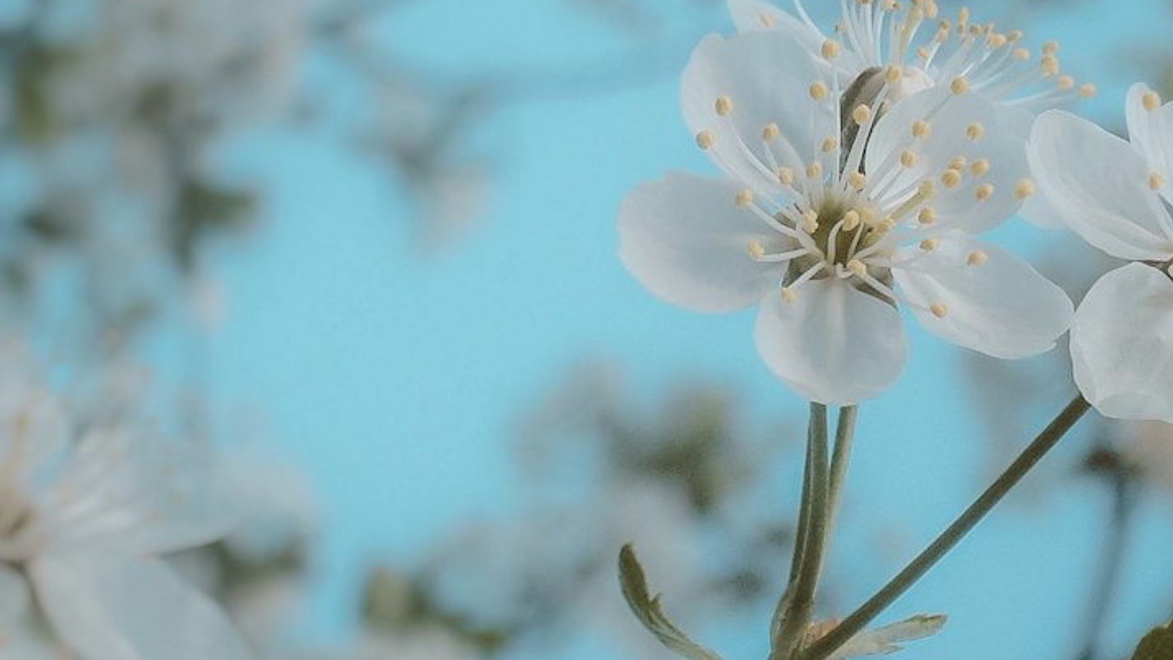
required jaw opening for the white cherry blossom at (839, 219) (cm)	3
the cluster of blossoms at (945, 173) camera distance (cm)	26
